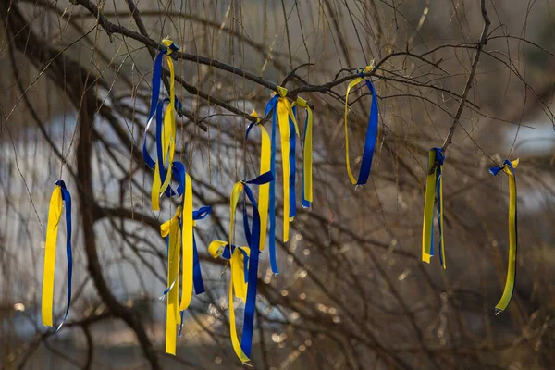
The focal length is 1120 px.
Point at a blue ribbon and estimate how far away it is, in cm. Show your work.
Pixel: (252, 262)
Opposite edges: (248, 356), (257, 177)
Apparent size = sqrt((257 - 248)^2 + (356 - 177)^2) = 179 px
Physical size ≈ 38.1 cm
Depth = focal length * physical size / apparent size = 1120 * 38.1 / 179 = 238.4 cm
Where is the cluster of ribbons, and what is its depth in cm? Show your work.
Pixel: (184, 197)
Opposite edges: (165, 39), (173, 352)
Apparent size = sqrt((173 - 165)^2 + (352 - 39)^2) = 313 px
Physical size ≈ 66.4 cm
Depth = focal length * physical size / apparent size = 1120 * 66.4 / 313 = 237.6 cm
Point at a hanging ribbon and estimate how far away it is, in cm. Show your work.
Pixel: (188, 257)
Opposite edges: (173, 353), (184, 166)
Apparent size = sqrt((184 - 173)^2 + (353 - 166)^2) = 187 px
Physical size ≈ 39.9 cm
Depth = focal length * physical size / apparent size = 1120 * 39.9 / 187 = 239.0 cm
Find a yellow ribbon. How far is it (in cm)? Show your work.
Pixel: (166, 135)
Opposite edges: (158, 209), (171, 41)
Apparent size = sqrt((171 - 158)^2 + (209 - 41)^2) = 169 px
Physical size ≈ 35.4 cm
Depth = focal length * physical size / apparent size = 1120 * 35.4 / 169 = 234.6 cm
